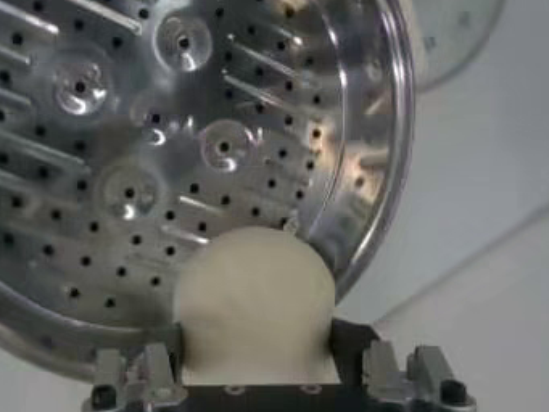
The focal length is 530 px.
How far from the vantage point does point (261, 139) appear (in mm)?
372

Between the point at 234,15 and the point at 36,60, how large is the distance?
0.131m

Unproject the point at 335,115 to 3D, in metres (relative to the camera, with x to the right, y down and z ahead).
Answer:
(0.043, -0.066, 0.390)

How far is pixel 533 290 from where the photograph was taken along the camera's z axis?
57.9 centimetres

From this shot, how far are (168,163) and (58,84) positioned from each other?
83 millimetres

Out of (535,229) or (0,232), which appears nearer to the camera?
(0,232)

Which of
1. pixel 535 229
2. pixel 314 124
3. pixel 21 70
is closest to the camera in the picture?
pixel 21 70

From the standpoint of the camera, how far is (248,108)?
1.204ft

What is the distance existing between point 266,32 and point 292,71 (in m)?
0.032

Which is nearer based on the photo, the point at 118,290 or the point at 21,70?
the point at 21,70

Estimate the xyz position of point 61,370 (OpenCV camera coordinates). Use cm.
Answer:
(-11.0, 8.5, 26.6)

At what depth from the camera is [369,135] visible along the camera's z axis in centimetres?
36.6

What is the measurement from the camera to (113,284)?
13.54 inches

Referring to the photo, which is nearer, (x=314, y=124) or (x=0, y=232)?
(x=0, y=232)

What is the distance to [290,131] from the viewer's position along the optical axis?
0.383 metres

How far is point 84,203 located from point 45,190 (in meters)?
0.025

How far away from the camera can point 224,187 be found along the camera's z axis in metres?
0.365

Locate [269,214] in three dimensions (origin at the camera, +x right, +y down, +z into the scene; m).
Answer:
(-0.004, 0.006, 0.382)

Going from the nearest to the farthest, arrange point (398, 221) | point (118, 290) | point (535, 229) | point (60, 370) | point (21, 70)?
point (60, 370)
point (21, 70)
point (118, 290)
point (398, 221)
point (535, 229)

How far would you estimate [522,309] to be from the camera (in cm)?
55.7

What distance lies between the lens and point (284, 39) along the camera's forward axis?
1.229 ft

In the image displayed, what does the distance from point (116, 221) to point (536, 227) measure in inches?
21.58

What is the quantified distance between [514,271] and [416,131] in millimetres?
195
